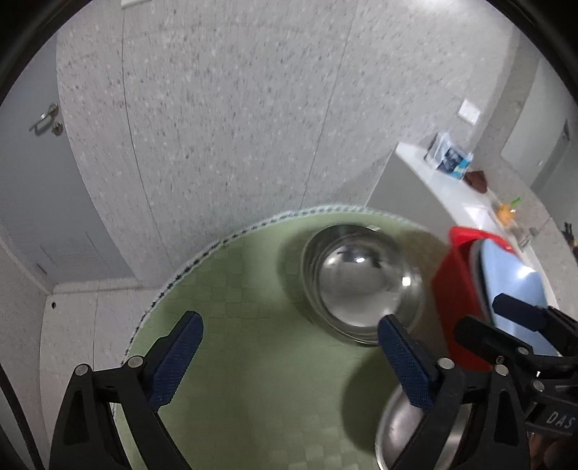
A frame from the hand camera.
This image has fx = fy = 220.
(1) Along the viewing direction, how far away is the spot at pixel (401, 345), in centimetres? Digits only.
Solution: 8.2
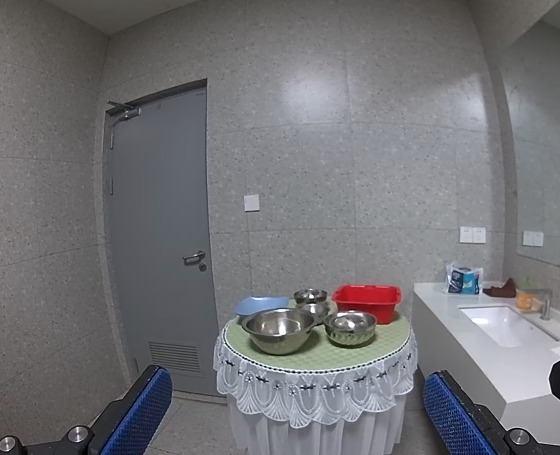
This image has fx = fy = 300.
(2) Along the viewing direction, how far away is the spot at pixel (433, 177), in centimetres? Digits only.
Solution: 149.9
